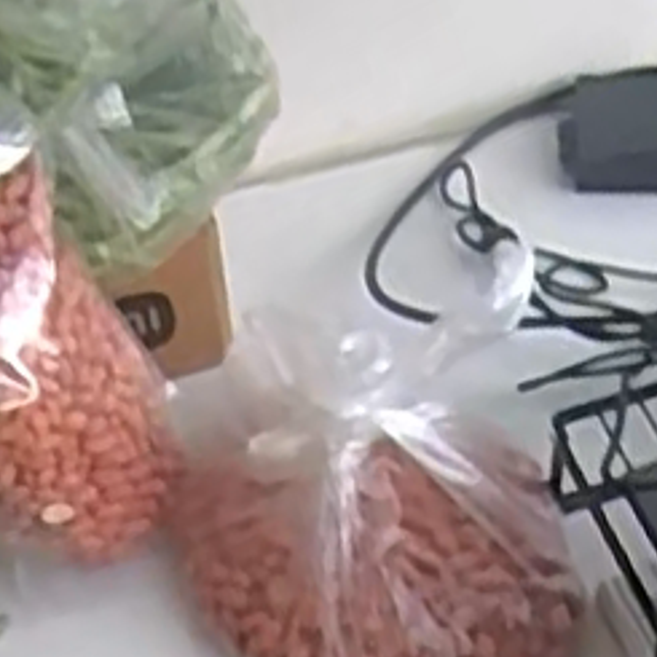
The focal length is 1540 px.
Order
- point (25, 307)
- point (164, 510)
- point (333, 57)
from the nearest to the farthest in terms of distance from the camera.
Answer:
point (25, 307) < point (164, 510) < point (333, 57)

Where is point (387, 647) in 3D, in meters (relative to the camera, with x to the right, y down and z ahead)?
(0.027, 0.144, 0.689)

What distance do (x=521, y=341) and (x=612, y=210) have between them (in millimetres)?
157

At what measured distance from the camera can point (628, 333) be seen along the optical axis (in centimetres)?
81.1

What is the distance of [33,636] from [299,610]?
0.136 m

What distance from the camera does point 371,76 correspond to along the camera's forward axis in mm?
950

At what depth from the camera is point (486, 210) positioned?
0.919 m

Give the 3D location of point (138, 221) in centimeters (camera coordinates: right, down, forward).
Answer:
(-8.9, -5.0, 72.0)

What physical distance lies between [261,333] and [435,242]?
0.158 meters

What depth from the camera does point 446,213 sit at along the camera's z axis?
3.033 feet

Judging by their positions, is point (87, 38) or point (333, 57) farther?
point (333, 57)

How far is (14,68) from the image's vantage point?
2.354 feet

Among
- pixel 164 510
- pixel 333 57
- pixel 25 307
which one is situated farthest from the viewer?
pixel 333 57

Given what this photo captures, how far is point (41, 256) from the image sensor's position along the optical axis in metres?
0.700

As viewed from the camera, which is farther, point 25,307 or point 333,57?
point 333,57

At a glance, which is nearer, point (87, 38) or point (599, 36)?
point (87, 38)

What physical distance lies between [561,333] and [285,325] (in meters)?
0.143

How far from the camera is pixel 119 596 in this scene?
0.756m

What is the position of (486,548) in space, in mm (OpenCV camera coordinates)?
(75, 104, 728)

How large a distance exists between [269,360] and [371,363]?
0.372 ft

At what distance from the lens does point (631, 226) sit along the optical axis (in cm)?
91.6

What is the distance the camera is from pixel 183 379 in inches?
33.68

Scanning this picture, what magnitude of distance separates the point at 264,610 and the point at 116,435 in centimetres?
10.9
